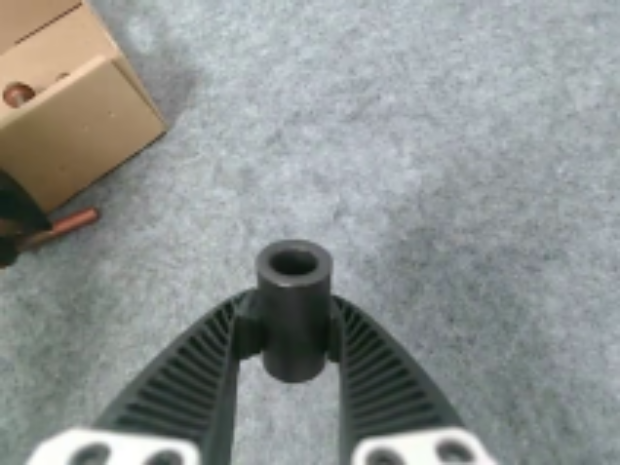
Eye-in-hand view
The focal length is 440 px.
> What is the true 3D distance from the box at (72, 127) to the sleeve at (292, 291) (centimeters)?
21.5 cm.
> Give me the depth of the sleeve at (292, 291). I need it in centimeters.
10.8 cm.
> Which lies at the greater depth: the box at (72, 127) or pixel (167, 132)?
Pixel (167, 132).
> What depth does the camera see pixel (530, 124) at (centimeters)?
25.1 cm.
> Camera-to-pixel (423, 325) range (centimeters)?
21.7 cm.
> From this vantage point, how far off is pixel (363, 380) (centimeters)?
9.5 cm.
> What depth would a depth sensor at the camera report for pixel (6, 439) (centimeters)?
23.2 cm.
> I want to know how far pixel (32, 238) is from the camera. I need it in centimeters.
27.0 cm.
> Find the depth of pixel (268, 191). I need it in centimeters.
26.5 cm.
